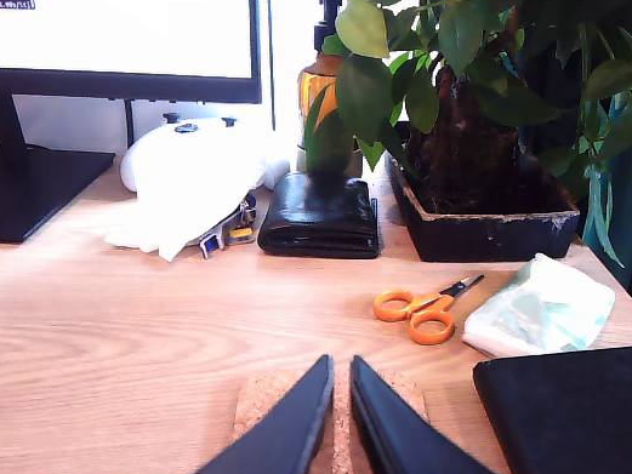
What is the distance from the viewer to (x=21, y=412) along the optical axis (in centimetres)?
29.3

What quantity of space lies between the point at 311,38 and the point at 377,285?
26.1 cm

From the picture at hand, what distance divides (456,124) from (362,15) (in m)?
0.124

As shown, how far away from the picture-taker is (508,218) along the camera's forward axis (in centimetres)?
40.3

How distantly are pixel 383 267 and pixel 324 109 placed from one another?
15.5 cm

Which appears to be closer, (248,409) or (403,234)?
(248,409)

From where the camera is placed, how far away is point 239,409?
11.34 inches

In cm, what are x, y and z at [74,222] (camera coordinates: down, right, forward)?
(-1.2, -20.5, 47.9)

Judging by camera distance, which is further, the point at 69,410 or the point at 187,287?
the point at 187,287

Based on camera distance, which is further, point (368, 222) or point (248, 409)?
point (368, 222)

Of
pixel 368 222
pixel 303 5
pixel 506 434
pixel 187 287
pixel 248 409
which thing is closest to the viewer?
pixel 506 434

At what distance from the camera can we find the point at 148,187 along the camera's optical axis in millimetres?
465

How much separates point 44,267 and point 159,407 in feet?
0.596

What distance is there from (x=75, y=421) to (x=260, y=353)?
0.105 m

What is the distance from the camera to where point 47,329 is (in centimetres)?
35.4

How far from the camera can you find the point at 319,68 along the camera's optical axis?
19.17 inches

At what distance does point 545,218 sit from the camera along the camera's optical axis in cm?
40.4

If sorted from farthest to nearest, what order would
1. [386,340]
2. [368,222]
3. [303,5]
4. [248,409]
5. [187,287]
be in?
[303,5] → [368,222] → [187,287] → [386,340] → [248,409]

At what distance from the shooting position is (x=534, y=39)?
36.5 centimetres

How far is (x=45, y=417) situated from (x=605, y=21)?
40.8cm

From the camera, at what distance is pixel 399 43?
14.32 inches

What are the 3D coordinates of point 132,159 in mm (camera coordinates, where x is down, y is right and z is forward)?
(-71, -167, 512)

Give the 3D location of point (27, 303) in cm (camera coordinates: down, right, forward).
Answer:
(4.5, -19.4, 37.7)
